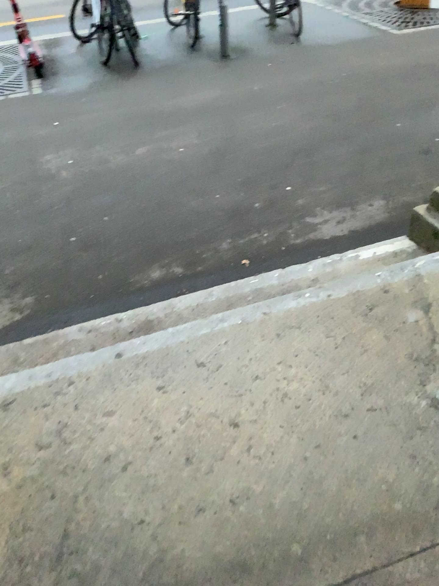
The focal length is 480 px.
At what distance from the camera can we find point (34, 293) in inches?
91.0

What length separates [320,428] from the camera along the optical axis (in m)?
1.42

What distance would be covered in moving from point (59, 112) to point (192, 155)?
64.6 inches

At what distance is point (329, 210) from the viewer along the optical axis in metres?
2.72

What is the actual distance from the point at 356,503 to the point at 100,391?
0.85 metres

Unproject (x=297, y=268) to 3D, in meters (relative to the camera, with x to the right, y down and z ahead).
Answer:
(0.37, -0.09, 2.28)

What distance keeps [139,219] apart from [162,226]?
0.16m

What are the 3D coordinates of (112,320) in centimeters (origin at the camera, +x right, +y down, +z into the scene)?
(-46, 14, 208)

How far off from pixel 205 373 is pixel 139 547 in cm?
57

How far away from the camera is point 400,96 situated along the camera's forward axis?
159 inches

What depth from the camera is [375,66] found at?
4.73m

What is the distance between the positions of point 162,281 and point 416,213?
4.05 ft

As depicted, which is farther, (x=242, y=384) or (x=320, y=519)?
(x=242, y=384)

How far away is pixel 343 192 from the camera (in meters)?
2.87

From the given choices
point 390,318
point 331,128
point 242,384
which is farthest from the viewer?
point 331,128

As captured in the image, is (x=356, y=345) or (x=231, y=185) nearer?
(x=356, y=345)

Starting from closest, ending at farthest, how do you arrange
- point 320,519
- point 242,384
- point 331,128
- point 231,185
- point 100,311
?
point 320,519, point 242,384, point 100,311, point 231,185, point 331,128

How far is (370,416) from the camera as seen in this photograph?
1434 millimetres

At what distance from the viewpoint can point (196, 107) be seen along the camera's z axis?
416 cm

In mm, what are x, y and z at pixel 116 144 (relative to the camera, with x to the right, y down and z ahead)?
(-769, -1075, 3646)

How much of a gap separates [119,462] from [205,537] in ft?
1.09

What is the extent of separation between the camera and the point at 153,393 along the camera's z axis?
5.12 ft

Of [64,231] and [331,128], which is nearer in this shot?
[64,231]
